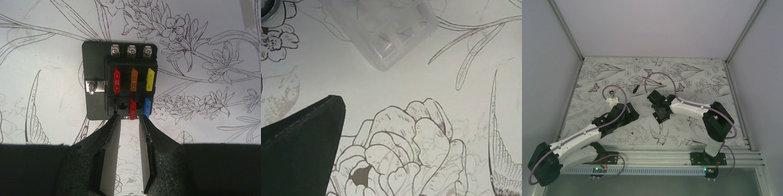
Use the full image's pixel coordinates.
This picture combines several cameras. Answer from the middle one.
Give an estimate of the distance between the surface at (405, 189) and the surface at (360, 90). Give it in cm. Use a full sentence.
The segment joining the surface at (405, 189) and the surface at (360, 90) has a length of 8.8 cm.
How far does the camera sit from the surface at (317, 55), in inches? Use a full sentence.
The surface at (317, 55) is at a depth of 7.7 in.
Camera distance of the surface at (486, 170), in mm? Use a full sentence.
Relative to the camera, the surface at (486, 170) sits at a depth of 274 mm.
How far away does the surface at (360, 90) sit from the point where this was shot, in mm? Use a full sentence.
The surface at (360, 90) has a depth from the camera of 211 mm.
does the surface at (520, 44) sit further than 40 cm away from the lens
no
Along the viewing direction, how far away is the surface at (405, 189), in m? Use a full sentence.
Seen from the camera, the surface at (405, 189) lies at a depth of 0.247 m.
